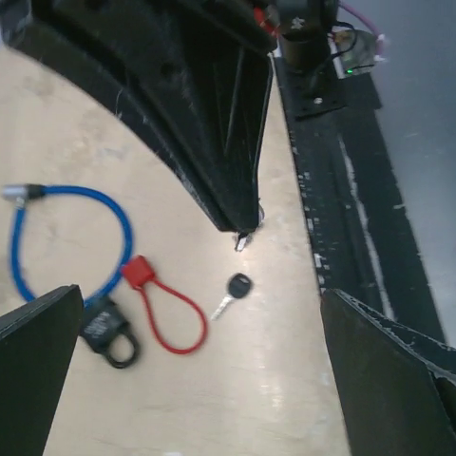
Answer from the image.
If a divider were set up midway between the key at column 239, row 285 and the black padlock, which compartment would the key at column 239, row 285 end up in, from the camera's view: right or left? Right.
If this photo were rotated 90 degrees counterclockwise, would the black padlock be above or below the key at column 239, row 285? Below.
